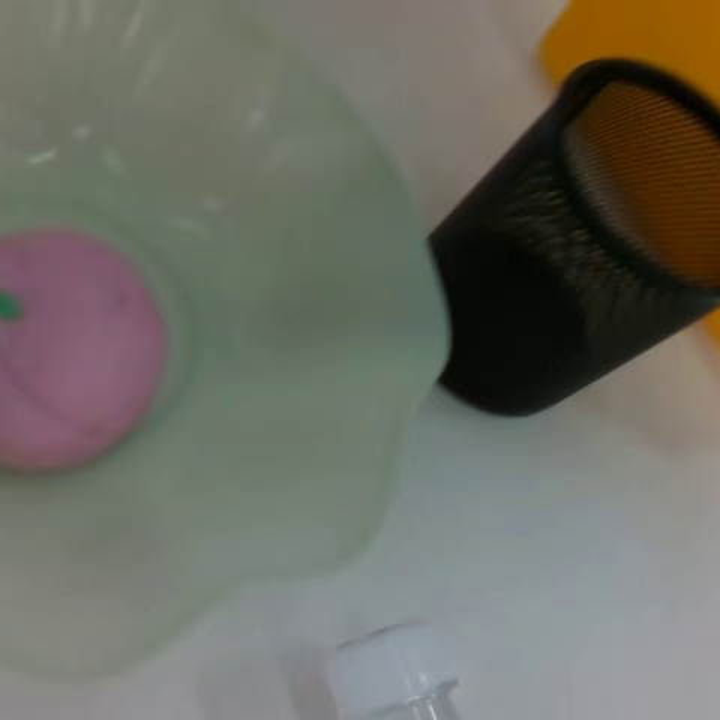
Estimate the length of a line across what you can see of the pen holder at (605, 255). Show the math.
Actual size ≈ 7.7 cm
Opposite edges: (524, 134), (645, 350)
Size in the image = sqrt((645 - 524)^2 + (350 - 134)^2) = 248 px
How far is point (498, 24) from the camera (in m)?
0.43
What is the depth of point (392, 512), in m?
0.30
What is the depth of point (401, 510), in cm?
30.4
